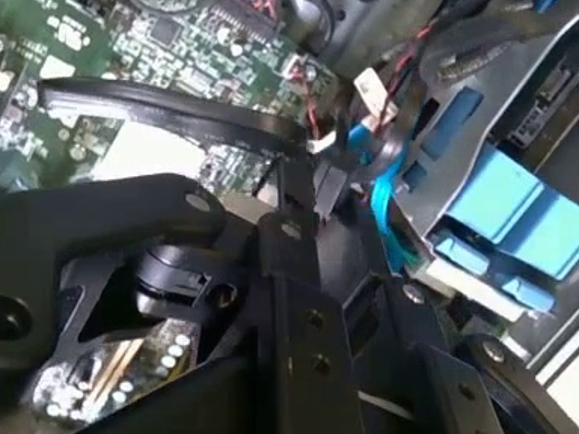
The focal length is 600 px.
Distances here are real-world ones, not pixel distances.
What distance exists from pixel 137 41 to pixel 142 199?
0.713 ft

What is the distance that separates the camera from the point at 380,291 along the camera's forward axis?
0.120 m

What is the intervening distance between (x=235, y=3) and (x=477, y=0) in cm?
11.4

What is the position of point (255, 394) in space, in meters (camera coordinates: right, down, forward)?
(-0.005, 0.024, 0.081)

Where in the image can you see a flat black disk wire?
[160, 104]

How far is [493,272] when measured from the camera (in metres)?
0.220

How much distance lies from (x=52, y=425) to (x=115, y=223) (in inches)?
13.35

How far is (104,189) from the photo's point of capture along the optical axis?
9.9 cm

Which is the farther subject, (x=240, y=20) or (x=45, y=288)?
(x=240, y=20)

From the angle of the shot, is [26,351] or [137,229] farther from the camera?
[137,229]

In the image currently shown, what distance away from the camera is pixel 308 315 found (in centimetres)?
9.2

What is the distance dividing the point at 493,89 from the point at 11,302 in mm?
184

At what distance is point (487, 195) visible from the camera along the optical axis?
0.653ft

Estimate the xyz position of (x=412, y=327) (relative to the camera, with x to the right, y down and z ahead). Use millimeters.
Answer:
(23, 20, 109)

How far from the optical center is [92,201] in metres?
0.095

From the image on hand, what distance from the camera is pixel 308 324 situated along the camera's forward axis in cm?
8.9

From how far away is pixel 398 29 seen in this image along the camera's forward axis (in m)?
0.322

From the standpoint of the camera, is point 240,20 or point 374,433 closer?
point 374,433
